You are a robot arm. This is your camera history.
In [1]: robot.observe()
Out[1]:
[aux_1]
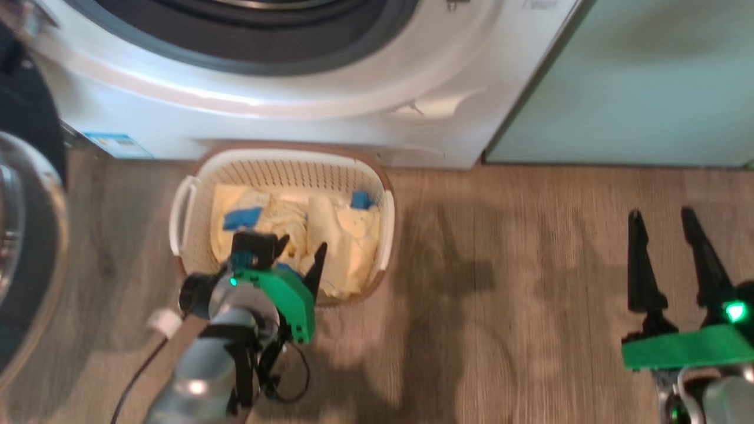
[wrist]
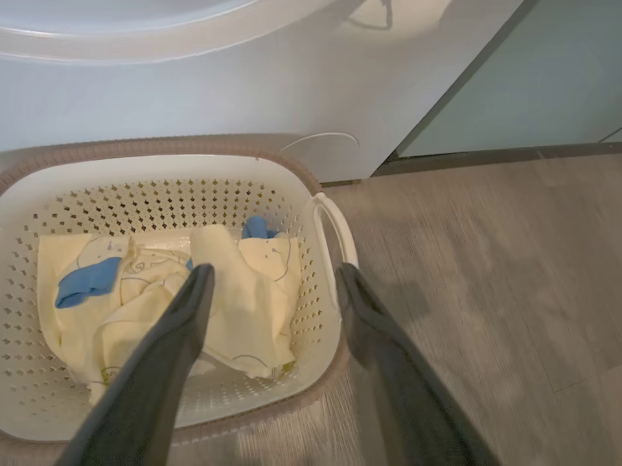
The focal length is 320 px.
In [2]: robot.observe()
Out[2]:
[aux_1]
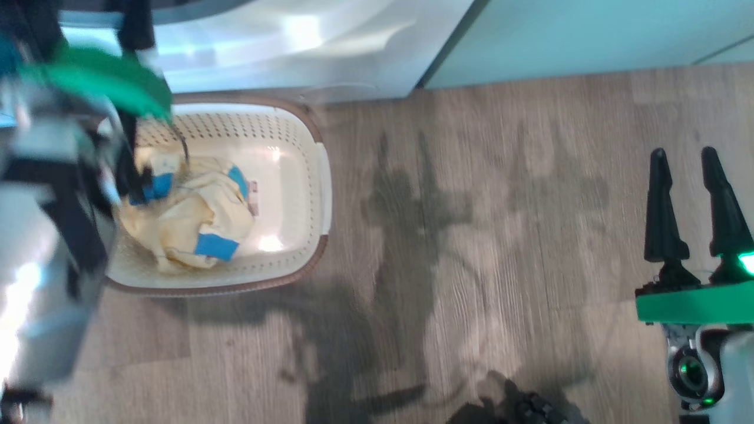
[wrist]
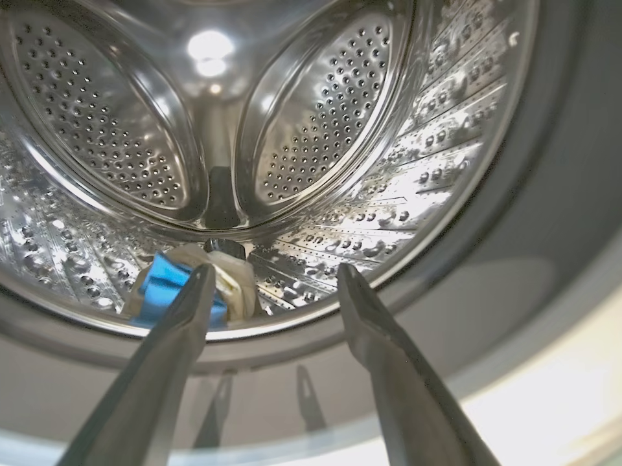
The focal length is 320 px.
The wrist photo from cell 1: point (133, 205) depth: 320 millimetres
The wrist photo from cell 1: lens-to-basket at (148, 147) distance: 270 millimetres
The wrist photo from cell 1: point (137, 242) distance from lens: 349 millimetres
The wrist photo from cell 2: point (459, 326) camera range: 159 millimetres
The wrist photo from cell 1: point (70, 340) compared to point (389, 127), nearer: Point (70, 340)
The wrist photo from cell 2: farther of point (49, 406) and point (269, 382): Point (269, 382)
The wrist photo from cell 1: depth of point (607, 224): 635 millimetres
